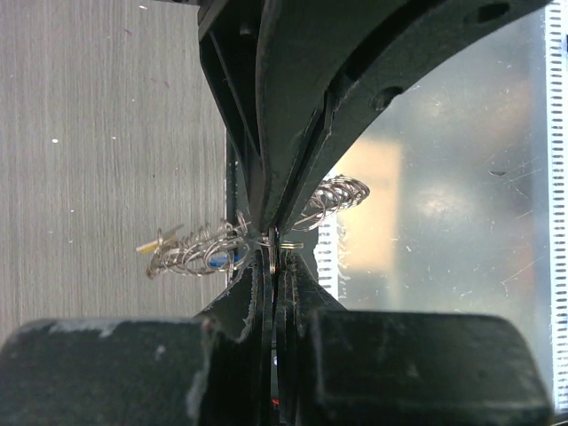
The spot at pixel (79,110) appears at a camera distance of 39.0 centimeters.
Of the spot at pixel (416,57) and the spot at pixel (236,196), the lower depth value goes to the spot at pixel (416,57).
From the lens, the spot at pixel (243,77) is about 11.5 centimeters away.
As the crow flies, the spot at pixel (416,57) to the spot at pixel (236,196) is 35.7 centimeters.
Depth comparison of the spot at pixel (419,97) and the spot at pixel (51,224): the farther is the spot at pixel (419,97).
